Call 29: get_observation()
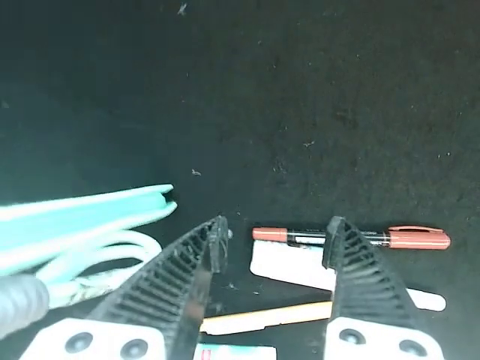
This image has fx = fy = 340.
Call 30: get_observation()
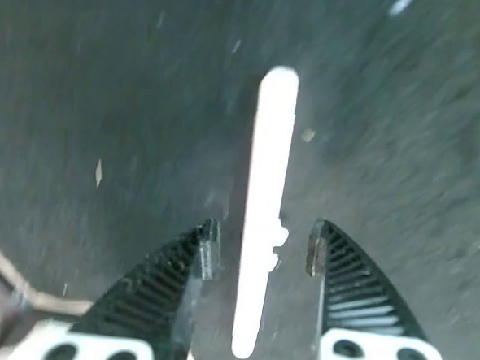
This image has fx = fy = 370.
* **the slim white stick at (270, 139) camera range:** 14.4 centimetres
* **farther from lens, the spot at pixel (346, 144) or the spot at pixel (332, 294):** The spot at pixel (346, 144)
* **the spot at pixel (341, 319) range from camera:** 8.7 centimetres
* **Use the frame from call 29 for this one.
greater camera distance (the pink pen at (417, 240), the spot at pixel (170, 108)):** The spot at pixel (170, 108)
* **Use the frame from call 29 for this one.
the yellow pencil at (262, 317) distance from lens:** 27.7 centimetres
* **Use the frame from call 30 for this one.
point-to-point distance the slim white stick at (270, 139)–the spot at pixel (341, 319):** 7.5 centimetres
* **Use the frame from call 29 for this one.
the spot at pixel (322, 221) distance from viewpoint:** 27.1 centimetres
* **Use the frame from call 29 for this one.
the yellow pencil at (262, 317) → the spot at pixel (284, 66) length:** 20.3 centimetres
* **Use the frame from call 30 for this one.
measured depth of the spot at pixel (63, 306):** 19.5 centimetres
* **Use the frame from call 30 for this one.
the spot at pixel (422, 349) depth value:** 7.8 centimetres
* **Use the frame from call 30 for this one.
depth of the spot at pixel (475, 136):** 14.8 centimetres
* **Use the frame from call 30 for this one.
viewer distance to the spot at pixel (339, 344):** 8.0 centimetres
